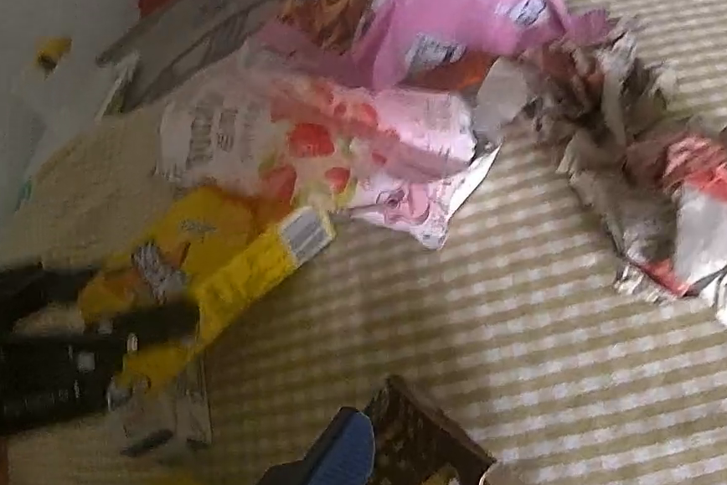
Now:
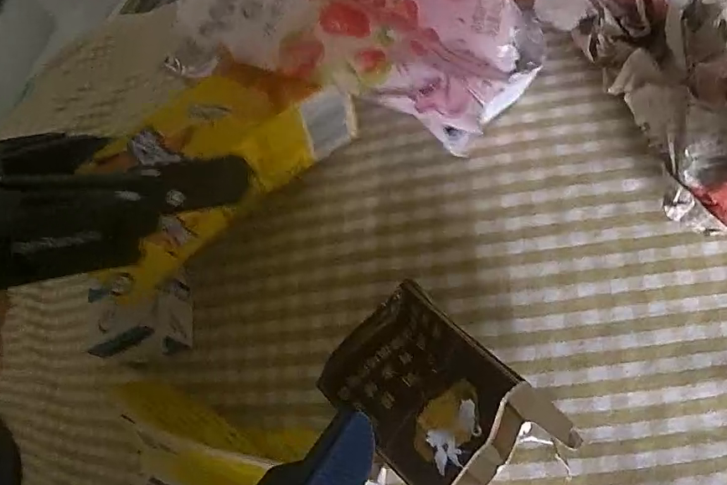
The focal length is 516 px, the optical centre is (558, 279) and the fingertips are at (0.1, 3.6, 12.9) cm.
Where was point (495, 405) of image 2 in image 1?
[475, 483]
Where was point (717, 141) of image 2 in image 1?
[651, 222]
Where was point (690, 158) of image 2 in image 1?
[630, 239]
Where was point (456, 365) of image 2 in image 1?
[441, 450]
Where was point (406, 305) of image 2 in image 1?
[394, 398]
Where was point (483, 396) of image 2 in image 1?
[465, 476]
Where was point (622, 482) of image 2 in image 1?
out of view
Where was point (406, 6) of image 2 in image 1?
[365, 109]
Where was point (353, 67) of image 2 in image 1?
[324, 186]
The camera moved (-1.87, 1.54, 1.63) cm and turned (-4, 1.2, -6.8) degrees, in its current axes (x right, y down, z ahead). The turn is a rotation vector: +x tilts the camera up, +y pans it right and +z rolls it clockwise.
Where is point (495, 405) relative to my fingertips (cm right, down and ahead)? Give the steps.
Match in image 1: (475, 483)
Lens distortion: too large to triangulate
Depth by eye ≈ 14.2 cm
Right of the camera = (x - centre x) * depth / focal length = (495 - 558) * 14.2 / 516 = -1.7 cm
Down from the camera = (y - centre y) * depth / focal length = (405 - 279) * 14.2 / 516 = 3.5 cm
Offset = (right, down, depth) - fingertips = (-1.7, 3.5, 14.2) - (0.1, 3.6, 12.9) = (-1.8, -0.1, 1.3) cm
Is that point where the fingertips would close? maybe
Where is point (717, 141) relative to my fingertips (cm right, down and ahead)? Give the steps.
Match in image 1: (651, 222)
Lens distortion: too large to triangulate
Depth by eye ≈ 14.5 cm
Right of the camera ≈ 4.7 cm
Down from the camera ≈ -4.1 cm
Offset = (right, down, depth) - fingertips = (4.7, -4.1, 14.5) - (0.1, 3.6, 12.9) = (4.6, -7.7, 1.6) cm
Is that point where the fingertips would close? no
